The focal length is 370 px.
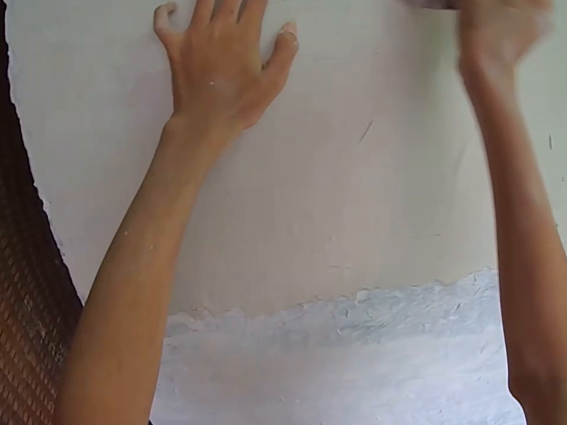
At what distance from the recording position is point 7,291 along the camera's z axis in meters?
0.468

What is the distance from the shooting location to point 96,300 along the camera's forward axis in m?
0.197

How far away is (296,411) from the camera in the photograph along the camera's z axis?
1.967ft

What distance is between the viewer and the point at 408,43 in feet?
0.966

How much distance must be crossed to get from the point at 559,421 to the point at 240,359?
432mm

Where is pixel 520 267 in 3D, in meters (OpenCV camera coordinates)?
(0.170, 0.037, 0.221)

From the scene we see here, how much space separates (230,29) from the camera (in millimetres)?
258

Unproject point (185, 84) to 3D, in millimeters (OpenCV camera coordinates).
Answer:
(-78, -100, 266)

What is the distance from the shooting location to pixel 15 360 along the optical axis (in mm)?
461

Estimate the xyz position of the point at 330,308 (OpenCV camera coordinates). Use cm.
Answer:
(6.0, 12.5, 46.4)

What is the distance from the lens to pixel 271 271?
42.8cm

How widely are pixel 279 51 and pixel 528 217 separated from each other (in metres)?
0.224

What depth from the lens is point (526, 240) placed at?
213 millimetres

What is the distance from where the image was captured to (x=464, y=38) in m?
0.209
